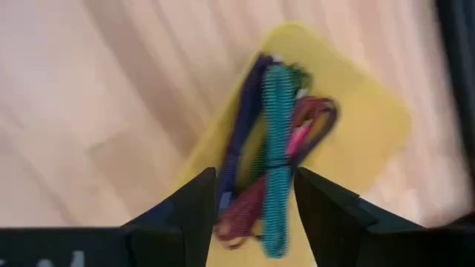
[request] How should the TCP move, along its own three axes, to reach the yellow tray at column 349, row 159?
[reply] 4.2 in to the right, 2.1 in down, 5.0 in forward
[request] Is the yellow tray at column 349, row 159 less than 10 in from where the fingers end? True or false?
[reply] true
